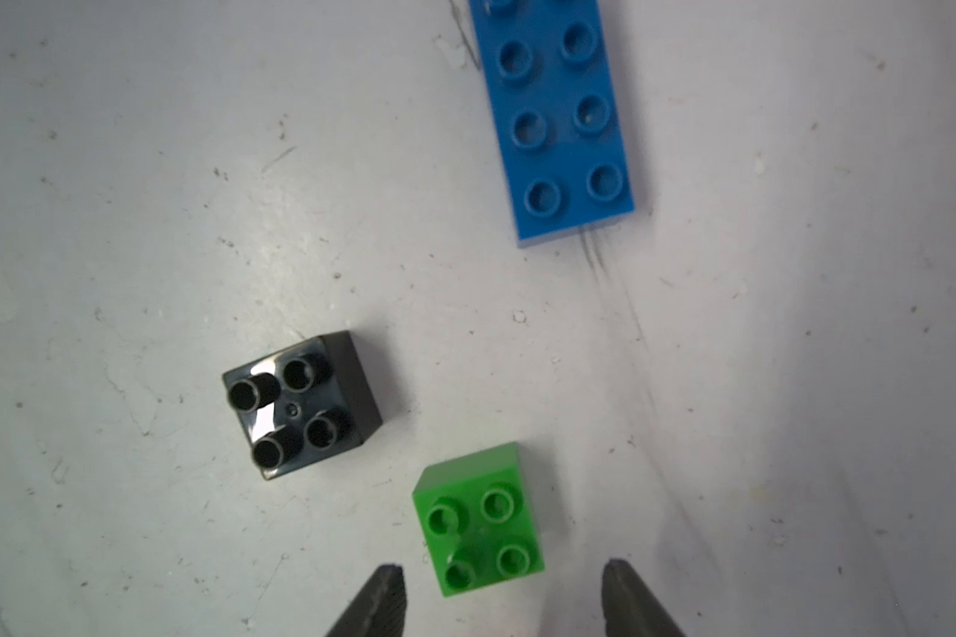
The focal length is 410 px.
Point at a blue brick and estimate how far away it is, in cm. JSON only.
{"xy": [540, 38], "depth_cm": 10.4}
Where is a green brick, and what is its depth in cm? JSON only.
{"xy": [471, 506], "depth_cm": 11.6}
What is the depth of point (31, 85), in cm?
12.5
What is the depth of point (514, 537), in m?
0.116
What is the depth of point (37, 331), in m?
0.134
